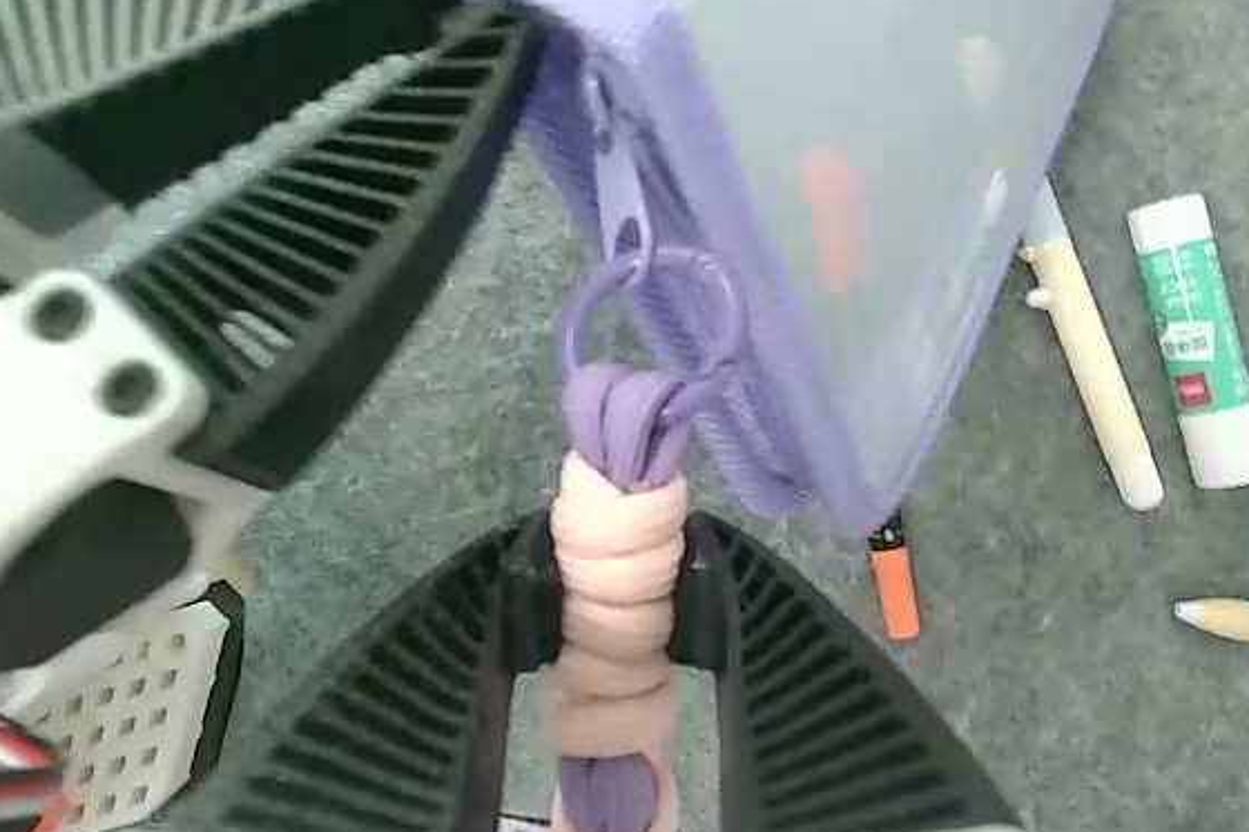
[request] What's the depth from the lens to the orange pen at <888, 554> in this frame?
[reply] The orange pen at <888, 554> sits about 28.1 cm away.
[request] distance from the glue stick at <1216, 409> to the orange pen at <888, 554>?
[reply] Around 9.7 cm, point to point.
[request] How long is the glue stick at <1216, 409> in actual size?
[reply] 8.0 cm end to end.
